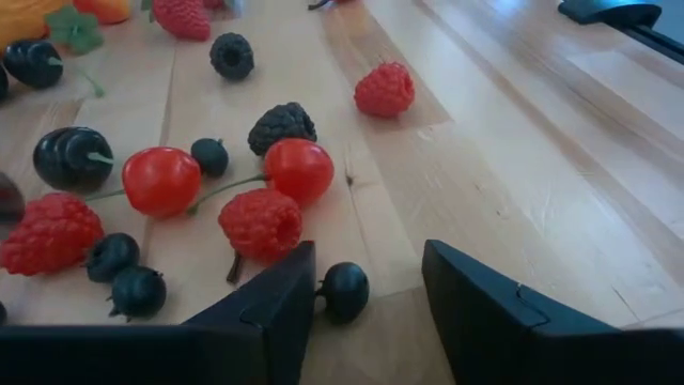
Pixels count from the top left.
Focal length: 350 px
What depth would a depth sensor at the camera report for the raspberry @ 259,220? Report lengths in cm.
Answer: 10.2
Guess how far pixel 222,170 is from the lens. Report lengths in cm.
Answer: 13.7
Between the raspberry @ 259,220 and the blackberry @ 283,124, what's the distance? Report lengths in cm.
Answer: 4.5
Along the camera's viewing axis, how much farther is the blackberry @ 283,124 than the small dark berry @ 344,289? Report lengths in cm.
Answer: 3.6
distance camera pixel 486,232
Report lengths in cm.
Answer: 11.8
